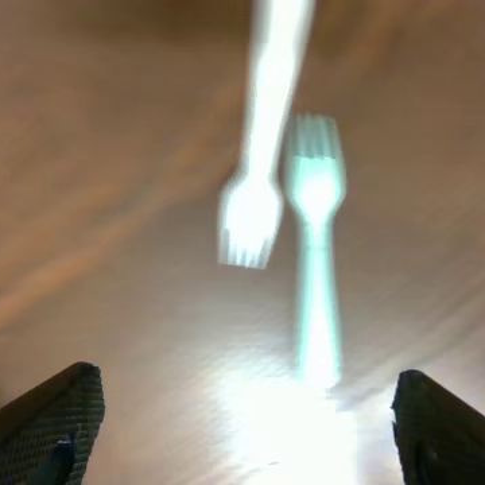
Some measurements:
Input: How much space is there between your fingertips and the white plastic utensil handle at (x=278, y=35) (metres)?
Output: The fingertips are 0.200 metres from the white plastic utensil handle at (x=278, y=35).
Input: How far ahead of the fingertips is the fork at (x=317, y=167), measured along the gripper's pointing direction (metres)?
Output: Around 0.167 metres to go.
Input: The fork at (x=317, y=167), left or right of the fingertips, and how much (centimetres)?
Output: From here, 3.9 centimetres right.
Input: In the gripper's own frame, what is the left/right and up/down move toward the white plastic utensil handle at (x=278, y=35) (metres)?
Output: The alignment correction needed for the white plastic utensil handle at (x=278, y=35) in gripper coordinates is 0.016 metres right and 0.074 metres up.
